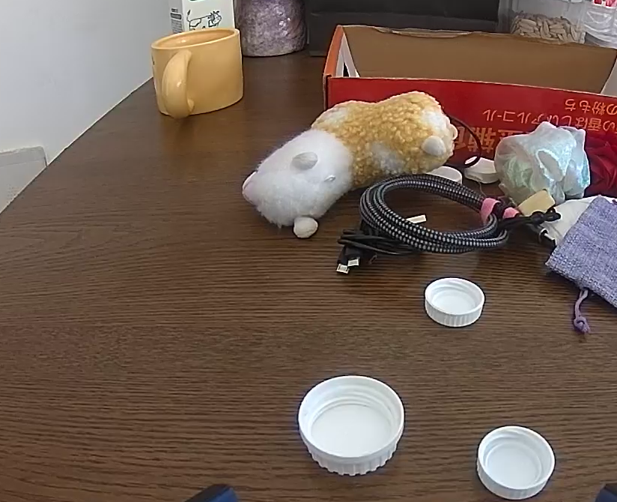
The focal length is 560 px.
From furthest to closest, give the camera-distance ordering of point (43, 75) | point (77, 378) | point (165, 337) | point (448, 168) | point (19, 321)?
point (43, 75) > point (448, 168) > point (19, 321) > point (165, 337) > point (77, 378)

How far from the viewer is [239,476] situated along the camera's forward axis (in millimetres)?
206

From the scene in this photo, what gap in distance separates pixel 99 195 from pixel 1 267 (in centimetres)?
10.3

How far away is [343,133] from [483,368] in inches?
7.13

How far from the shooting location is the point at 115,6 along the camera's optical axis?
0.857 metres

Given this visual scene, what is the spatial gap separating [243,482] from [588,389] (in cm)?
15.8

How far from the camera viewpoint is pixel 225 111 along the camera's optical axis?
56.8 cm

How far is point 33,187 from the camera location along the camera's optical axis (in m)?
0.466

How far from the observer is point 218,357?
0.866 feet

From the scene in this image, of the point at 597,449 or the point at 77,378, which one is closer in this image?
the point at 597,449

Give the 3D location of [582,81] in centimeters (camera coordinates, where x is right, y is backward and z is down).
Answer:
(30.7, -58.1, -21.2)

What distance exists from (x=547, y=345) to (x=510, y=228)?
0.086 m

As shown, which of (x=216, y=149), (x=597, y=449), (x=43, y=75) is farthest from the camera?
(x=43, y=75)

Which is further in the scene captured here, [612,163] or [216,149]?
[216,149]

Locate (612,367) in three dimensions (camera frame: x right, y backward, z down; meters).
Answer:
(0.146, -0.237, 0.053)

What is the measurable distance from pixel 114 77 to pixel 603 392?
0.933 meters

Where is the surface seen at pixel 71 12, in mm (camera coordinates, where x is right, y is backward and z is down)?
(-431, -867, -432)

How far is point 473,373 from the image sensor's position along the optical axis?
0.791 feet

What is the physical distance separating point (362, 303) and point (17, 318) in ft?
0.682

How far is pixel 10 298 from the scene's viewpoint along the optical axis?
324 millimetres

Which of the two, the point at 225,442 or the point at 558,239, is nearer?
the point at 225,442

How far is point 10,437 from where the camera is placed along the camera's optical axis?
9.06 inches

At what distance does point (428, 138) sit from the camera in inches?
12.86
